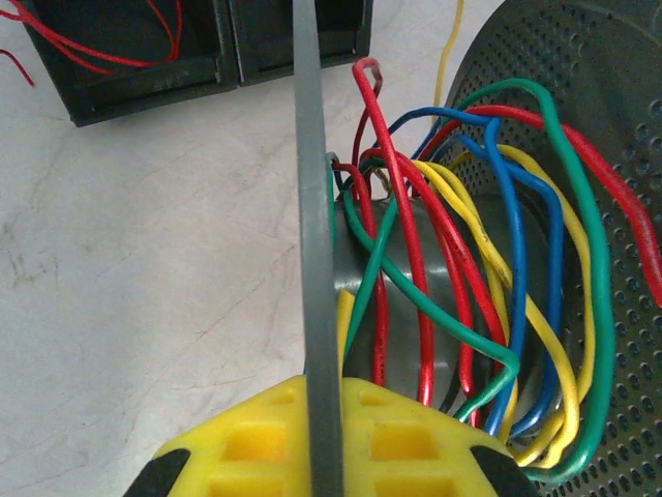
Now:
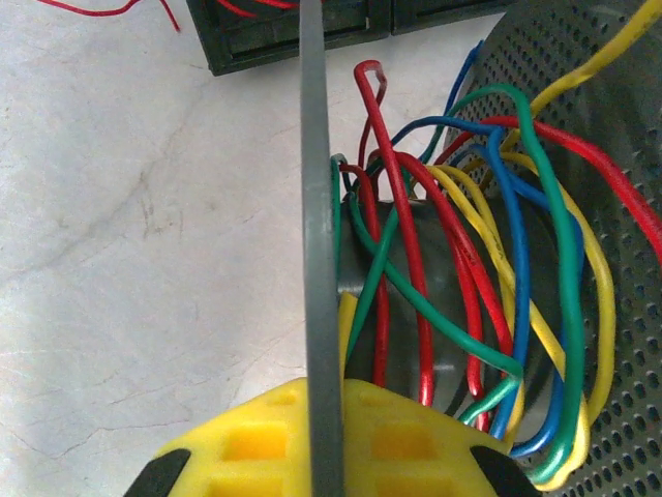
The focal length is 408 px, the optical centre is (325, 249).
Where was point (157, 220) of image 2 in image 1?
[28, 268]
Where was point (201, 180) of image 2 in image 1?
[73, 225]
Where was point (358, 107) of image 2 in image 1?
[219, 147]
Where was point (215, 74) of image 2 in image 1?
[78, 124]
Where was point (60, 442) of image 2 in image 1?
out of view
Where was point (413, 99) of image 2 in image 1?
[266, 138]
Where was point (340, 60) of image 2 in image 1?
[199, 109]
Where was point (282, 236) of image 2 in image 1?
[163, 268]
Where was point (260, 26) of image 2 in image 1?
[119, 82]
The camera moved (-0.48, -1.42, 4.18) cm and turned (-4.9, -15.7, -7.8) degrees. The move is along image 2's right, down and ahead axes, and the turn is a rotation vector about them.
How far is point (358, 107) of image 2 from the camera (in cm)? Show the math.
Match in image 1: (219, 147)
Lens distortion: small
Without the rotation = (219, 147) rotated by (4.9, 15.7, 7.8) degrees = (349, 106)
Shift in x = 349 - 358 = -9 px, too small to triangulate
Depth ≈ 29.2 cm
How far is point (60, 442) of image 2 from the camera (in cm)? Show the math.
Match in image 1: out of view, so can't triangulate
Depth ≈ 27.0 cm
